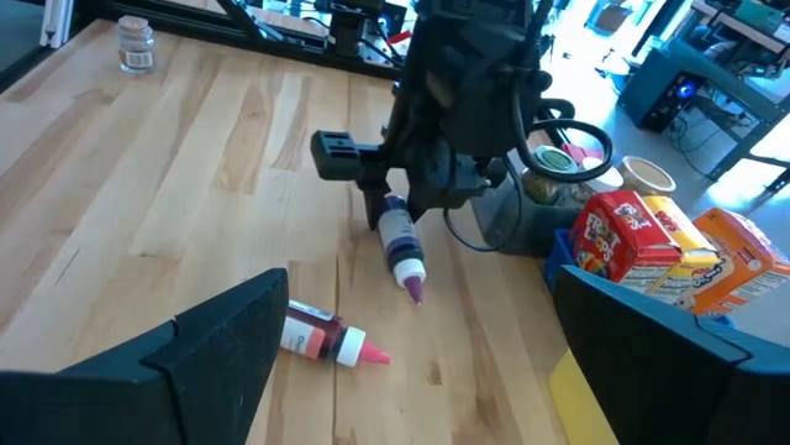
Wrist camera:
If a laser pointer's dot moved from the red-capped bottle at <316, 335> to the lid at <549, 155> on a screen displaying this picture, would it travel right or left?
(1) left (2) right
(2)
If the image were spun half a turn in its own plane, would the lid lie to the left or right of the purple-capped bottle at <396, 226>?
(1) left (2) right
(1)
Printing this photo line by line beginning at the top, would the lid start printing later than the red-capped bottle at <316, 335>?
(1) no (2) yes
(1)
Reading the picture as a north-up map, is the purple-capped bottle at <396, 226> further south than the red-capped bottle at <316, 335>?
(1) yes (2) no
(2)
